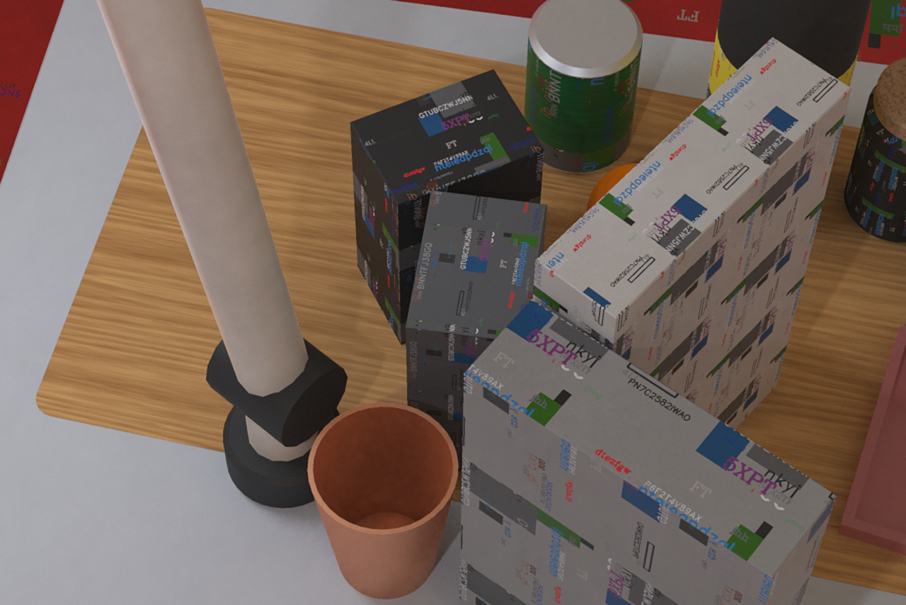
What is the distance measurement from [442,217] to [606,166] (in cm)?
24.4

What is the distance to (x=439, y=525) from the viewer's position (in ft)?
4.08

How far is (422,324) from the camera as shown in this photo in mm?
1227

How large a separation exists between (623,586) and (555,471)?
0.08m

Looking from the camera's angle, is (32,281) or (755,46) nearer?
(755,46)

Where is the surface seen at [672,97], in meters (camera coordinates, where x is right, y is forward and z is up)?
(0.153, 1.521, 0.143)

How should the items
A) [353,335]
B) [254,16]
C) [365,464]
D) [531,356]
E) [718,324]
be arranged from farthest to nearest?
1. [254,16]
2. [353,335]
3. [365,464]
4. [718,324]
5. [531,356]

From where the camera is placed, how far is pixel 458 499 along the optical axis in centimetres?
134.6

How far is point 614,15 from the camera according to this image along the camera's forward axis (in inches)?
55.81

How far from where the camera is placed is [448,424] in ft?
4.30

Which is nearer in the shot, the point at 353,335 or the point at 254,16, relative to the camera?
the point at 353,335

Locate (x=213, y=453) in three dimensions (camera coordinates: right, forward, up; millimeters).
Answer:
(-150, 1363, -94)

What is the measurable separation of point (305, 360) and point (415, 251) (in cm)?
11.6

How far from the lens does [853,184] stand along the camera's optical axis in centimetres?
143.9

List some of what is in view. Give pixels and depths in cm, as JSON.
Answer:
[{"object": "box", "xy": [708, 237], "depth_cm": 110.1}, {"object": "cup", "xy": [383, 491], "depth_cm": 132.0}]

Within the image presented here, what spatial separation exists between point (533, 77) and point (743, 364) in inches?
10.01

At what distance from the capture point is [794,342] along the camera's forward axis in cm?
141.1

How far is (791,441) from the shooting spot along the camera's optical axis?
137.0cm
